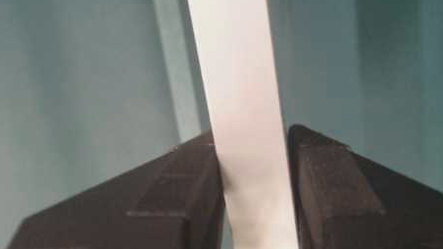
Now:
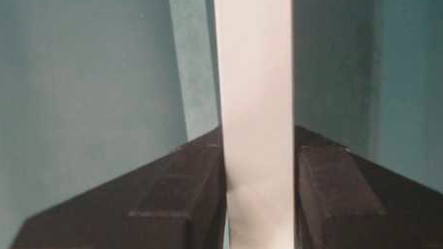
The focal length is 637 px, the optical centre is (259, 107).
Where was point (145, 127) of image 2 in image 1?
[129, 40]
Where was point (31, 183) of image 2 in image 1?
[51, 88]
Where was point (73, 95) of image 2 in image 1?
[77, 19]
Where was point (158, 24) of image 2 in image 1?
out of view
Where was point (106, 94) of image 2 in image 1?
[100, 17]
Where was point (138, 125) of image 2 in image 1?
[124, 39]
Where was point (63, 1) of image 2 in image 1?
out of view
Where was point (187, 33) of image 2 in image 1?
out of view
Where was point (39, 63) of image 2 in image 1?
out of view
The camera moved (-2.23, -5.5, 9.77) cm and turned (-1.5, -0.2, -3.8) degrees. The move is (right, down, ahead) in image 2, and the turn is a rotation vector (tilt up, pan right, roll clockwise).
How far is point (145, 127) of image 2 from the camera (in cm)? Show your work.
Same point in image 1: (129, 40)
Lens distortion: small
Without the rotation = (129, 40) rotated by (1.5, 0.2, 3.8) degrees = (136, 15)
Parallax in y = 15 - 127 = -112 px
Pixels from centre = 15 - 107 = -92 px
Depth = (focal length * move down - pixels from centre * move ahead) / parallax = (637 * (-5.5) - (-92) * 9.77) / (-112) = (-3503.5 - (-898.84)) / (-112) = -2604.66 / (-112) = 23.3 cm
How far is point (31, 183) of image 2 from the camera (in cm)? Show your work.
Same point in image 1: (51, 88)
Lens distortion: small
Without the rotation = (51, 88) rotated by (1.5, 0.2, 3.8) degrees = (55, 58)
Parallax in y = 58 - 183 = -125 px
Pixels from centre = 58 - 107 = -49 px
Depth = (focal length * move down - pixels from centre * move ahead) / parallax = (637 * (-5.5) - (-49) * 9.77) / (-125) = (-3503.5 - (-478.73)) / (-125) = -3024.77 / (-125) = 24.2 cm
